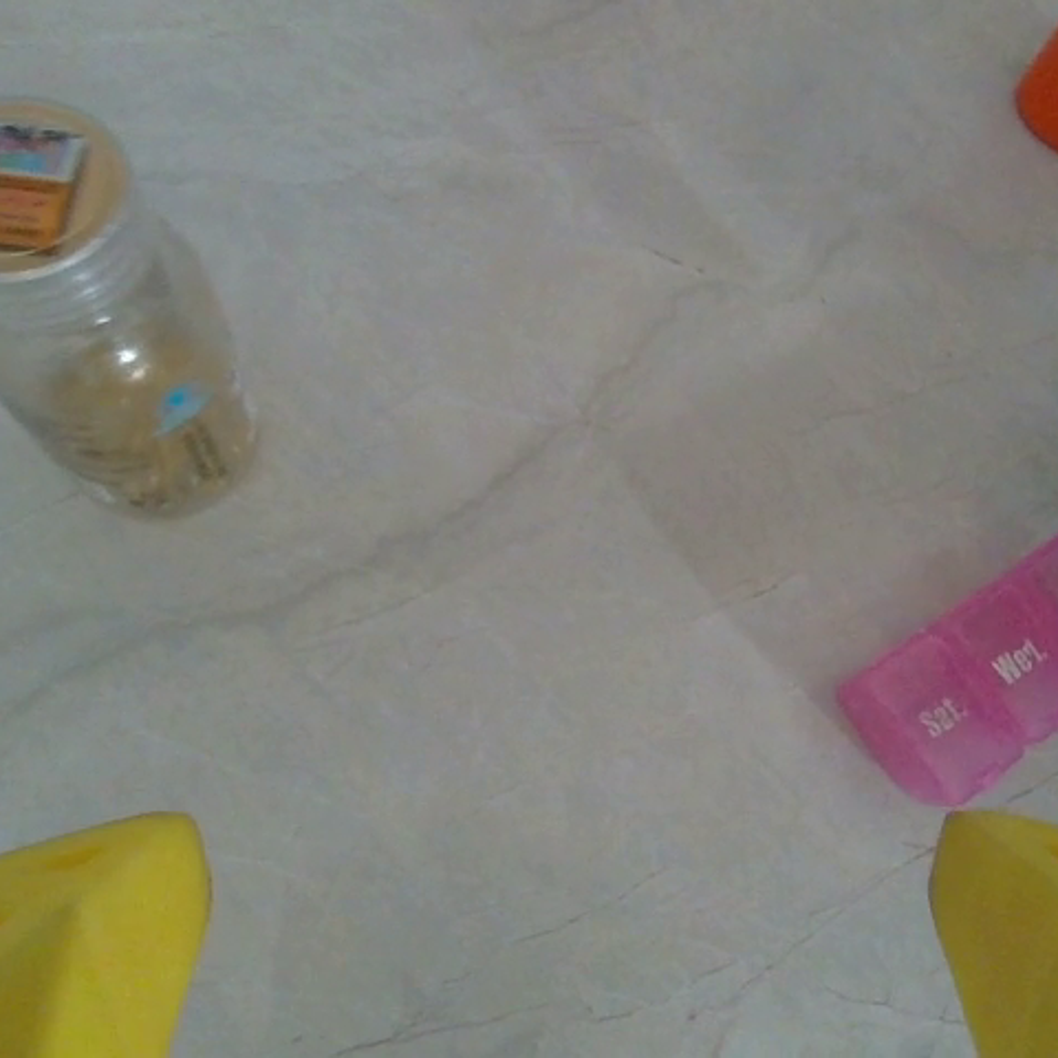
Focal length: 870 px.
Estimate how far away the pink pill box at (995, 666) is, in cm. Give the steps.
Actual size ≈ 3.8 cm
Edges: (955, 608), (1044, 737)
Size in the image = √((1044 − 955)² + (737 − 608)²) = 157 px
Distance = focal length × actual size ÷ size in the image = 870 × 3.8 ÷ 157 = 21.1 cm
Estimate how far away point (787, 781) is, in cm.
22.8
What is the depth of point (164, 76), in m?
0.281
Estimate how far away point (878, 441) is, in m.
0.270
